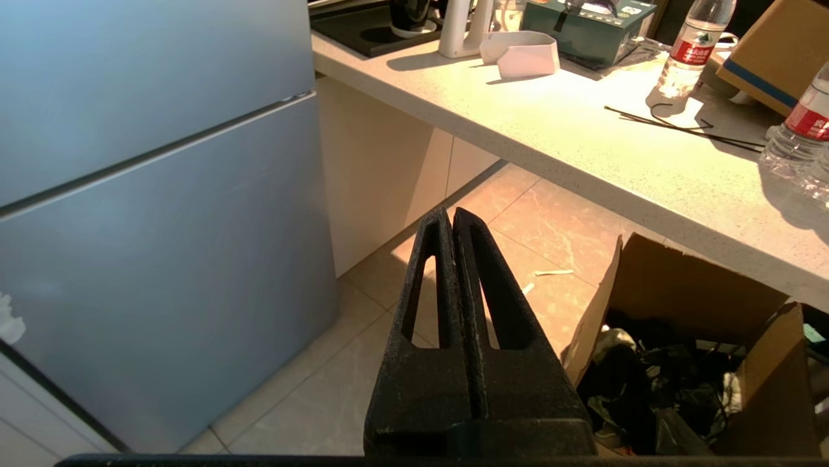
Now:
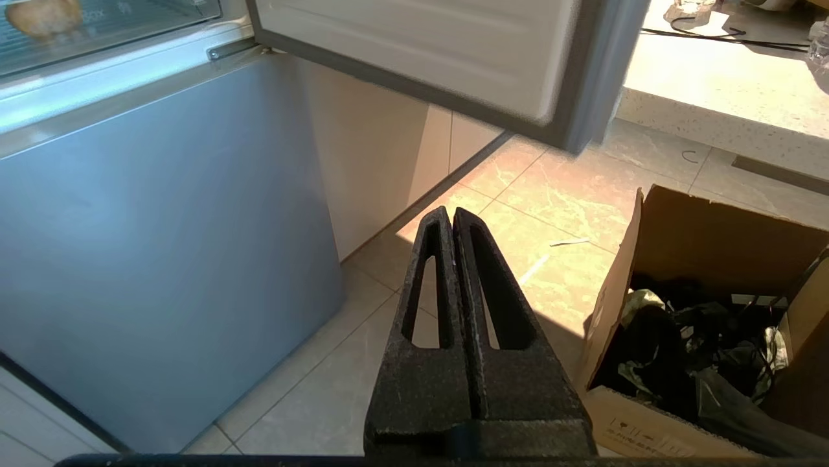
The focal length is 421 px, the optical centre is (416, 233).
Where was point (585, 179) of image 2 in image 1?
[575, 211]
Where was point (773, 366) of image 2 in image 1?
[728, 409]
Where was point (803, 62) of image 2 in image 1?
[756, 164]
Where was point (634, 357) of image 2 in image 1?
[603, 392]
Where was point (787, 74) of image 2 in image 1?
[740, 177]
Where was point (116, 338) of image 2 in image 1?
[130, 351]
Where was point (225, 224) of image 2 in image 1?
[236, 250]
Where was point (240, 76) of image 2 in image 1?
[261, 122]
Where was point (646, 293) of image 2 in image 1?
[619, 332]
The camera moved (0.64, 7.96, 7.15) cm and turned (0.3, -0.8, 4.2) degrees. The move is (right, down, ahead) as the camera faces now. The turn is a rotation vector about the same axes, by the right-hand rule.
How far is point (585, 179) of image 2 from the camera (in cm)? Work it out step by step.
Same point in image 1: (575, 211)
Lens distortion: small
With the camera's turn undone = (575, 211) rotated by (-0.3, 0.8, -4.2) degrees = (580, 201)
Parallax in y = 201 - 179 = 22 px
Pixels from centre = 201 - 233 = -32 px
Depth = (focal length × move down - pixels from centre × move ahead) / parallax = (421 × 7.96 - (-32) × 7.15) / 22 = (3351.16 - (-228.8)) / 22 = 3579.96 / 22 = 162.7 cm
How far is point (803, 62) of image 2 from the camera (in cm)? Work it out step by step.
Same point in image 1: (756, 164)
Lens distortion: small
With the camera's turn undone = (756, 164) rotated by (-0.3, 0.8, -4.2) degrees = (759, 140)
Parallax in y = 140 - 62 = 78 px
Pixels from centre = 140 - 233 = -93 px
Depth = (focal length × move down - pixels from centre × move ahead) / parallax = (421 × 7.96 - (-93) × 7.15) / 78 = (3351.16 - (-664.95)) / 78 = 4016.11 / 78 = 51.5 cm
